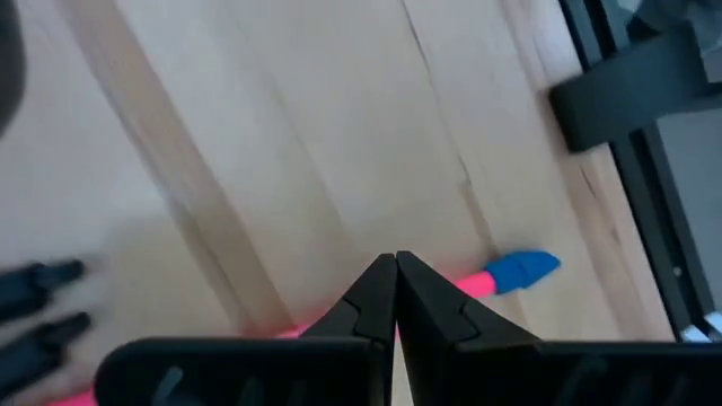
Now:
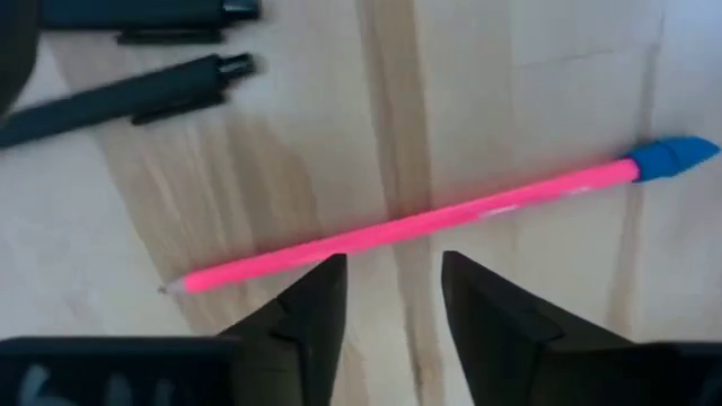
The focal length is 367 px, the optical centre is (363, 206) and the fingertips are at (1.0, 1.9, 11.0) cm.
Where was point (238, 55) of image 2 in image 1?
[71, 315]
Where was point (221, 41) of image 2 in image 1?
[49, 307]
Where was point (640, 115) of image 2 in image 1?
[478, 231]
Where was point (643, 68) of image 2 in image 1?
[465, 198]
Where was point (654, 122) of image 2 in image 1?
[494, 235]
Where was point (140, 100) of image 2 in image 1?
out of view
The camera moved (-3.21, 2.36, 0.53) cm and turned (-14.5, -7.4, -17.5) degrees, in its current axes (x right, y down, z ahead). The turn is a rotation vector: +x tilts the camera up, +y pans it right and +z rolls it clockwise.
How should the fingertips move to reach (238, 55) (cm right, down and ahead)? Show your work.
Same point in image 1: (71, 315)
Lens distortion: small
With the camera's turn undone = (71, 315) rotated by (14.5, 7.4, 17.5) degrees = (140, 139)
Shift in x = 140 − 238 = -98 px
Pixels from centre = 140 − 363 = -223 px
Depth = (focal length × move right − pixels from centre × move ahead) / shift = (367 × (-3.21) − (-223) × 0.53) / (-98) = (-1178.07 − (-118.19)) / (-98) = -1059.88 / (-98) = 10.8 cm
Right of the camera = (x − centre x) × depth / focal length = (238 − 363) × 10.8 / 367 = -3.7 cm
Down from the camera = (y − centre y) × depth / focal length = (55 − 206) × 10.8 / 367 = -4.4 cm
From the fingertips = (right, down, depth) − fingertips = (-3.7, -4.4, 10.8) − (1.0, 1.9, 11.0) = (-4.7, -6.3, -0.2) cm
If I closed now, would that point be between the fingertips? no
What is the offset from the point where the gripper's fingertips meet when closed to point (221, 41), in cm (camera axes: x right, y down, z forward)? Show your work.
Same point in image 1: (49, 307)
Lens distortion: small
With the camera's turn undone = (49, 307) rotated by (14.5, 7.4, 17.5) degrees = (124, 126)
Shift in x = 124 − 221 = -97 px
Pixels from centre = 124 − 363 = -239 px
Depth = (focal length × move right − pixels from centre × move ahead) / shift = (367 × (-3.21) − (-239) × 0.53) / (-97) = (-1178.07 − (-126.67)) / (-97) = -1051.4 / (-97) = 10.8 cm
Right of the camera = (x − centre x) × depth / focal length = (221 − 363) × 10.8 / 367 = -4.2 cm
Down from the camera = (y − centre y) × depth / focal length = (41 − 206) × 10.8 / 367 = -4.9 cm
From the fingertips = (right, down, depth) − fingertips = (-4.2, -4.9, 10.8) − (1.0, 1.9, 11.0) = (-5.2, -6.8, -0.2) cm
If I closed now, would that point be between the fingertips? no
